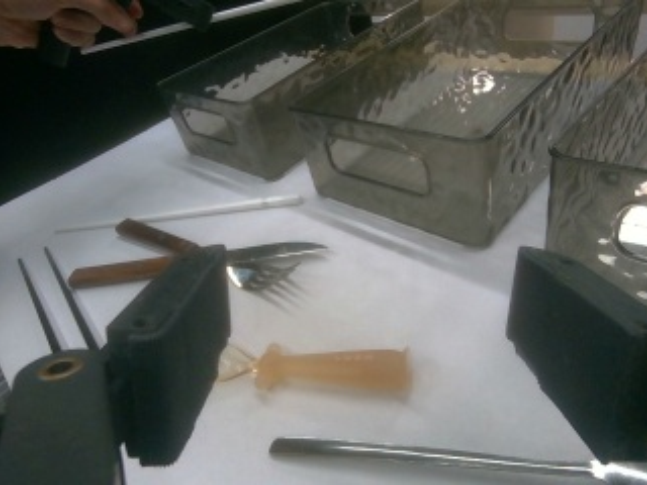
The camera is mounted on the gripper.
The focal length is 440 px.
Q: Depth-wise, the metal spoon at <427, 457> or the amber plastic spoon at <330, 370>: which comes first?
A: the metal spoon
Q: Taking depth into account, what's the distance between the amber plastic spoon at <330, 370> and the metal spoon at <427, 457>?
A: 6.0 centimeters
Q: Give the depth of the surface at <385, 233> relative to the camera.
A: 30.3 centimeters
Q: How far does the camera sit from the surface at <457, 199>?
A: 25.2 centimeters
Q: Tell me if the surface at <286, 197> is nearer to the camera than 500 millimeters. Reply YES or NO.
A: YES
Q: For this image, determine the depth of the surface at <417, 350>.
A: 22.6 centimeters
